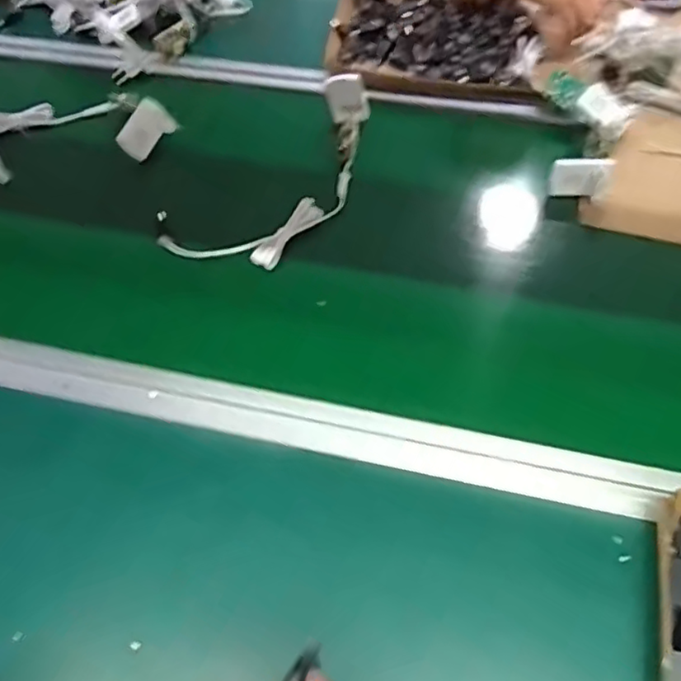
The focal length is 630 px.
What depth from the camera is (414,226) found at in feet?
3.013

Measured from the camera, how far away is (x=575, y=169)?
61.1 cm

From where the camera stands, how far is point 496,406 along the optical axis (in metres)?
1.024

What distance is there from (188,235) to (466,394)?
516 mm

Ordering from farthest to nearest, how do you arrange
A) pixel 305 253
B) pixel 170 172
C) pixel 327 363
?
pixel 327 363
pixel 305 253
pixel 170 172

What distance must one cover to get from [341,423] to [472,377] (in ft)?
1.796

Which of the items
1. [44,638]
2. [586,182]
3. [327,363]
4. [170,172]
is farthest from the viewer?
[327,363]

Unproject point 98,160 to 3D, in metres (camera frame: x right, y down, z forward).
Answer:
(-0.267, -0.199, 0.685)

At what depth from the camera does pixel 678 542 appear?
0.424 meters

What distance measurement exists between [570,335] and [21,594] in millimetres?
810

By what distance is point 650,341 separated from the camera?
96.0 cm

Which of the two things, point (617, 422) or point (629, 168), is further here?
point (617, 422)

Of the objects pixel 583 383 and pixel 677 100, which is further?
pixel 583 383

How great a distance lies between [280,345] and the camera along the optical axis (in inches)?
35.18

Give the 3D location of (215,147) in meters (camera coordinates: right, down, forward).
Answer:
(-0.144, -0.222, 0.712)

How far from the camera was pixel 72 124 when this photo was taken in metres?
0.725

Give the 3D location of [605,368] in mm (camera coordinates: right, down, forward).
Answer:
(412, 43, 986)

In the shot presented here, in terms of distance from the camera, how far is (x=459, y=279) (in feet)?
3.192

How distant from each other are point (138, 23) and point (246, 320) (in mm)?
423

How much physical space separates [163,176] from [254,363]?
0.294m

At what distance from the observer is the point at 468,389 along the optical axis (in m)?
1.017

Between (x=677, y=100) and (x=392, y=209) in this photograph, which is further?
(x=392, y=209)

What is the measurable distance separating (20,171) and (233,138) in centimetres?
23.6
